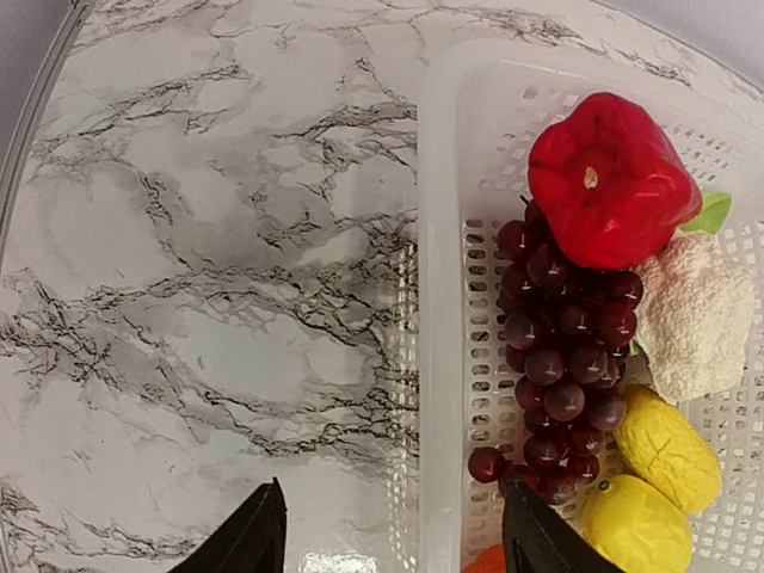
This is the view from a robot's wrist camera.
In image coordinates, the gripper lies on the following side of the red pepper: left.
The basket seen at (492, 92) is the target; the vertical direction the white cauliflower needs to travel in the image is up.
Compared with the green leaf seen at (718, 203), the red pepper is, in distance from the camera, closer.
The displacement taking the basket seen at (492, 92) to the red pepper seen at (614, 190), expressed in the camera's left/right, up/down and forward/back, is 0.045 meters to the right, 0.043 meters down and 0.012 meters back.
